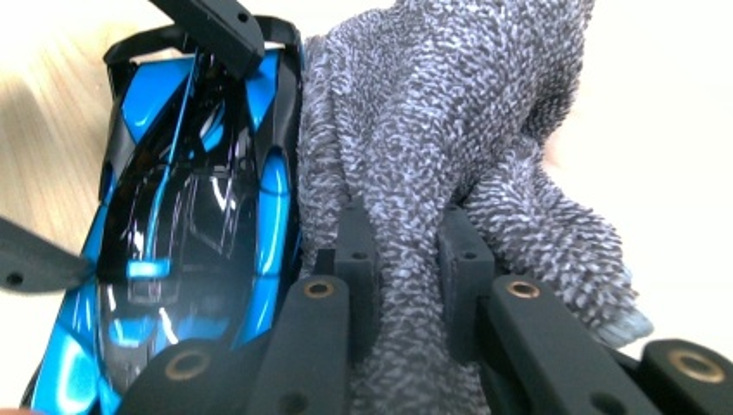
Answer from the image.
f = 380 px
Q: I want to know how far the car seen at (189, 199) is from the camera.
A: 104 millimetres
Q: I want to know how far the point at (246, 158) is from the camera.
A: 112 millimetres
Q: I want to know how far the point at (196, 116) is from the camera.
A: 117 millimetres
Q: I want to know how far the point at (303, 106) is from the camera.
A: 111 millimetres
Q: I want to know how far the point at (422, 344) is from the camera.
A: 67 millimetres
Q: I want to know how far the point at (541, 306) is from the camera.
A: 61 millimetres
